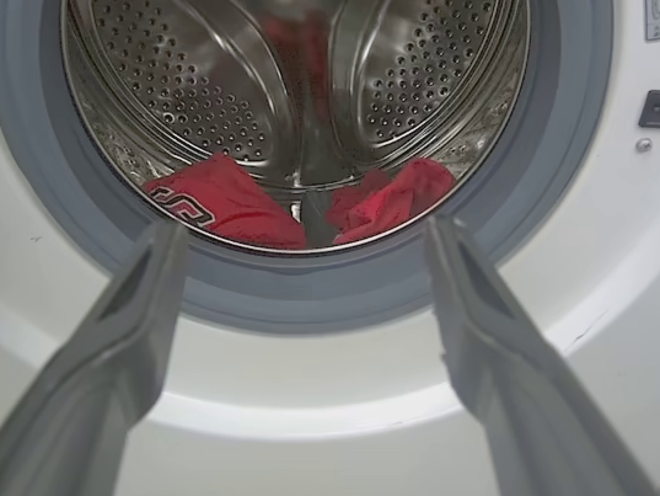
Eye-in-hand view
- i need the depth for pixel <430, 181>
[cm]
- about 51.0 centimeters
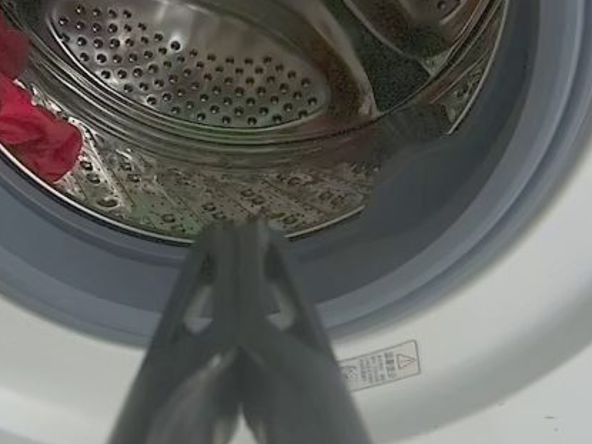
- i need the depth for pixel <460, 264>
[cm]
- about 36.7 centimeters
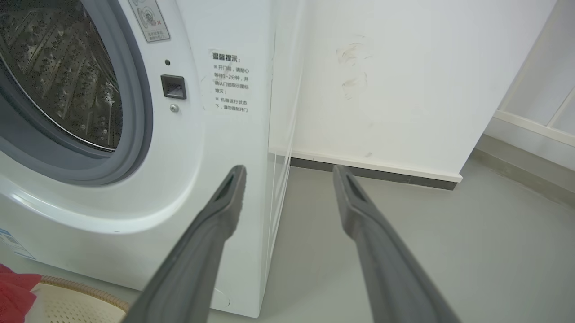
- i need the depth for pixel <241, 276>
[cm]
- about 36.6 centimeters
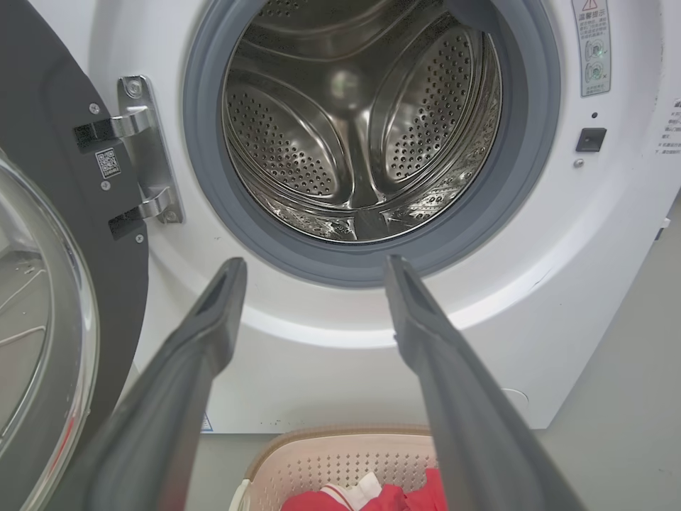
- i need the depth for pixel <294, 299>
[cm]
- about 43.7 centimeters
